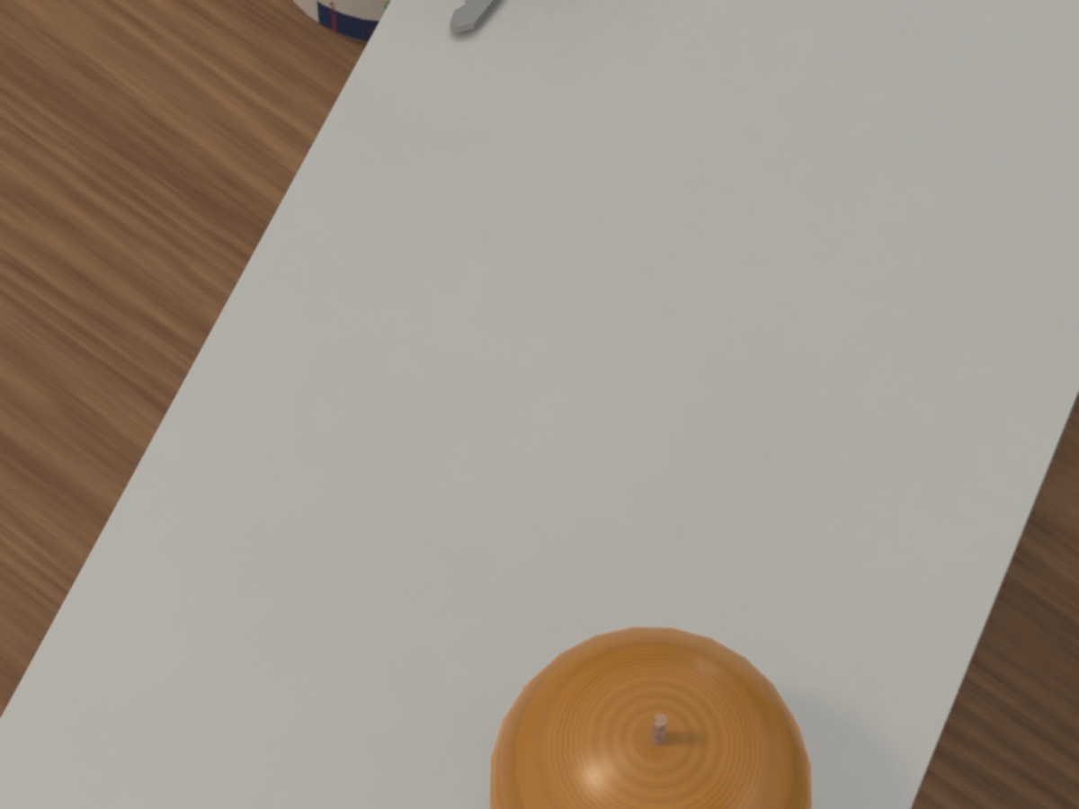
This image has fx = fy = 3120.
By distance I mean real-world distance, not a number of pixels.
<question>Let me check the distance from the spot at [27, 647] to the spot at [12, 684].</question>
<answer>1.1 cm</answer>
<question>From this vantage point, how far off is the spot at [1076, 86]?
A: 68.5 cm
B: 34.7 cm</question>
<answer>A</answer>
<question>What is the distance between the camera and the spot at [27, 647]?
A: 85.1 cm
B: 41.8 cm</question>
<answer>A</answer>
<question>Distance from camera to the spot at [12, 684]: does it exceed 200 cm?
A: Yes
B: No</question>
<answer>B</answer>
<question>Say which is nearer to the lens: the spot at [480, 632] or the spot at [318, 7].
A: the spot at [480, 632]
B: the spot at [318, 7]</question>
<answer>A</answer>
<question>Not the pixel distance, the real one: how far is the spot at [1076, 86] from the spot at [480, 632]?
A: 10.3 cm
B: 18.3 cm</question>
<answer>B</answer>
<question>Checking: how far is the spot at [1068, 171] from my camera right now?
A: 67.5 cm
B: 130.9 cm
C: 34.8 cm</question>
<answer>A</answer>
